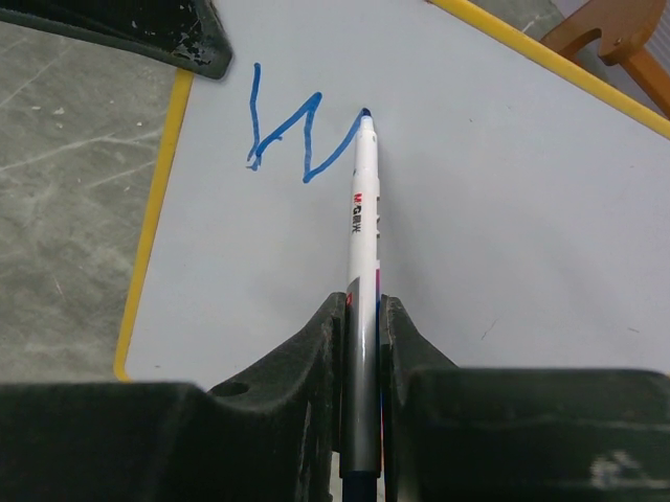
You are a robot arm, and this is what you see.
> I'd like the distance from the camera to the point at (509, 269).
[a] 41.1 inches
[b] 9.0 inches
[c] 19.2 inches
b
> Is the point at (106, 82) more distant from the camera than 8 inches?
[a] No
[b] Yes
b
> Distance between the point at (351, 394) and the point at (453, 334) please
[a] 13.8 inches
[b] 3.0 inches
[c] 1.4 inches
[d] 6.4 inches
d
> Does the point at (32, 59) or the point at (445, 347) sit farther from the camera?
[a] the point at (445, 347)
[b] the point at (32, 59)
b
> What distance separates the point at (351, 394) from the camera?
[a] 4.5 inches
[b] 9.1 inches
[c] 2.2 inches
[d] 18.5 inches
a
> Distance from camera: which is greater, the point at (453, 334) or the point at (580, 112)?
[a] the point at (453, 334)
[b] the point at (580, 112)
a
